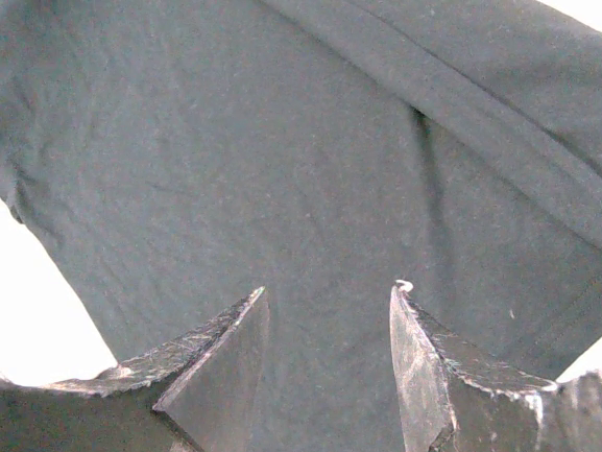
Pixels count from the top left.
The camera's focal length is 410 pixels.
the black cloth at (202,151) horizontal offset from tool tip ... left 108 mm
